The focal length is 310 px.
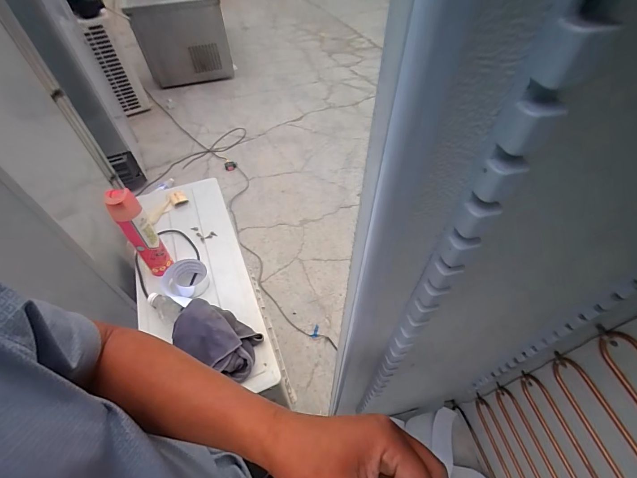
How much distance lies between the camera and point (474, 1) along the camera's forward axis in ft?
0.375

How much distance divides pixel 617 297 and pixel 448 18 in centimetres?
47.6

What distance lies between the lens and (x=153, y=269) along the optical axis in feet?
2.874

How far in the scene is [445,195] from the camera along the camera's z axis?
0.192 m

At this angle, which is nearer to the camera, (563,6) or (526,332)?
(563,6)

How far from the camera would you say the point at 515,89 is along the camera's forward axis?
139 mm

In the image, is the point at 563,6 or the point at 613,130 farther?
the point at 613,130

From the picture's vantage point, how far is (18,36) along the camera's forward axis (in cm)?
87.3

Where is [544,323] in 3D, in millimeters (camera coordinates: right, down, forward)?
(352, 132, 482)

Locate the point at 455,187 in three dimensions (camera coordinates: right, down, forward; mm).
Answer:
(82, -31, 186)

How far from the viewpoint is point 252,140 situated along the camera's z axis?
264.3 cm

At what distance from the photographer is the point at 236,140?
268.8 cm

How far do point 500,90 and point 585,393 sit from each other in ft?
2.191

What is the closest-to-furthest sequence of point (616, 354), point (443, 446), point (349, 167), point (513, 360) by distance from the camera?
point (616, 354) → point (513, 360) → point (443, 446) → point (349, 167)

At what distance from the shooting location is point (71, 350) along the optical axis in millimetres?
273

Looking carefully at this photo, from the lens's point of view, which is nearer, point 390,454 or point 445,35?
point 445,35

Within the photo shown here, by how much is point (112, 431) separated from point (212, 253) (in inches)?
29.09

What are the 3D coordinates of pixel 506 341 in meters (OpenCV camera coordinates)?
(0.331, 0.180, 0.545)

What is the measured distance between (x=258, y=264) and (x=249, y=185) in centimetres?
73.4

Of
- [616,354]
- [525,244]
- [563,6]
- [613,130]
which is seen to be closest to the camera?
[563,6]

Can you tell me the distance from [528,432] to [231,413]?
0.771m

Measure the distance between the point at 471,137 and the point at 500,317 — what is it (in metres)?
0.428

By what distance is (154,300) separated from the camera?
804 mm
